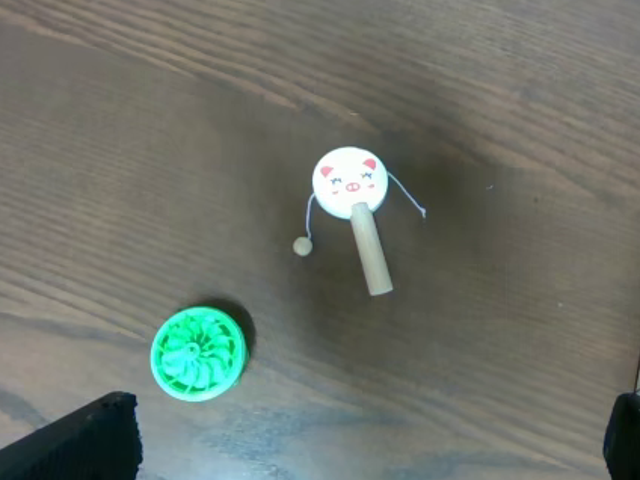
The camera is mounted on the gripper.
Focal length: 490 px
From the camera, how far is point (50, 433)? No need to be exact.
0.08 m
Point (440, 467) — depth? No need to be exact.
0.28 m
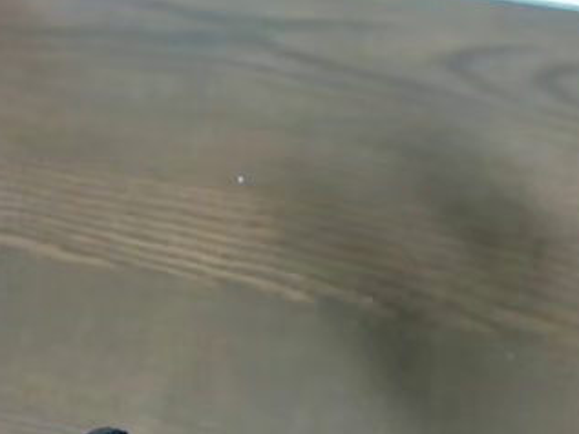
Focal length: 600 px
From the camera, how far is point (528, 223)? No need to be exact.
0.44 m
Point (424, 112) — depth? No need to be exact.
0.51 m
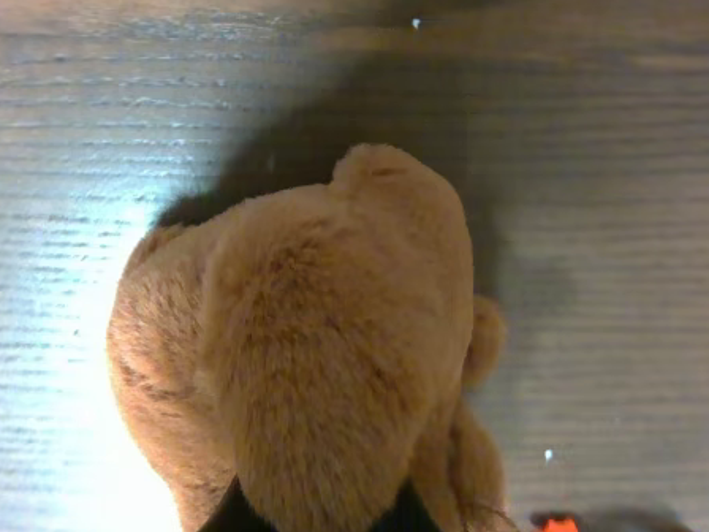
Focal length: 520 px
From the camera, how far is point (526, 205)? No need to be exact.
0.14 m
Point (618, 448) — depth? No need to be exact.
0.17 m
